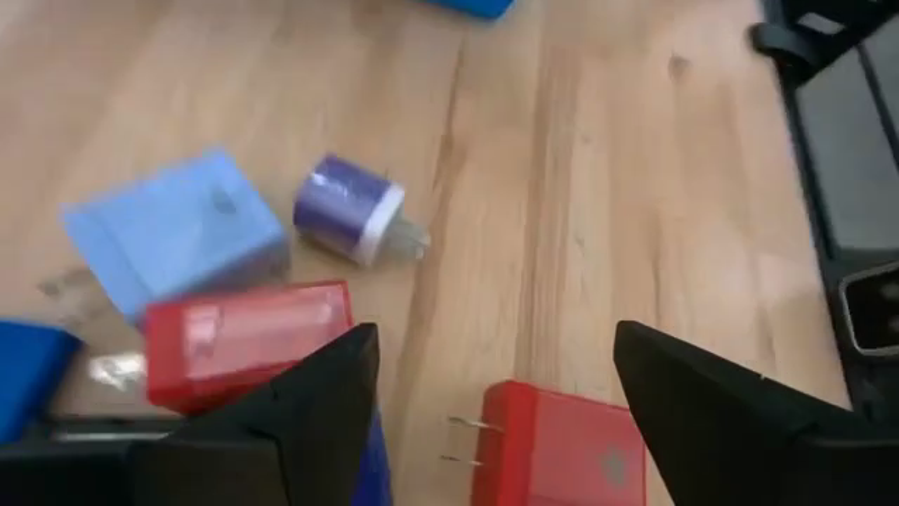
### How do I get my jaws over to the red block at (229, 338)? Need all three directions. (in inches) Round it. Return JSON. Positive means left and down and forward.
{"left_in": 3, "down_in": 0, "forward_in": 0}

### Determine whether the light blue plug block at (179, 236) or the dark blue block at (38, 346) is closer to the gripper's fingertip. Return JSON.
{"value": "light blue plug block"}

